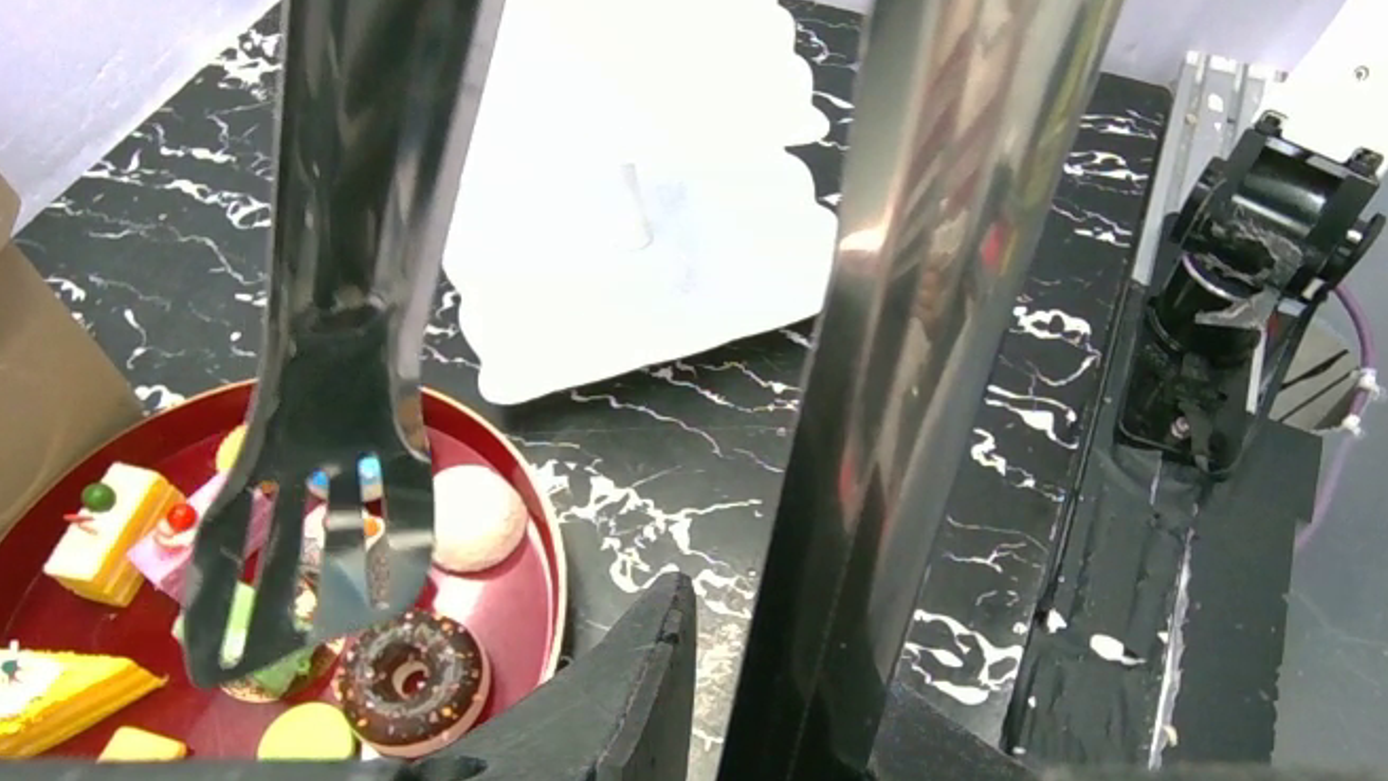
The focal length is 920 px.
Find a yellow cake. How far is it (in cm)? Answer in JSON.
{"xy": [94, 570], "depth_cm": 44.4}
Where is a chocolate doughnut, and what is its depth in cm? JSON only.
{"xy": [411, 684], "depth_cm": 43.4}
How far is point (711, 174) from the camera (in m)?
0.62
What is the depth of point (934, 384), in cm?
6.3
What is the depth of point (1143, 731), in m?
0.45
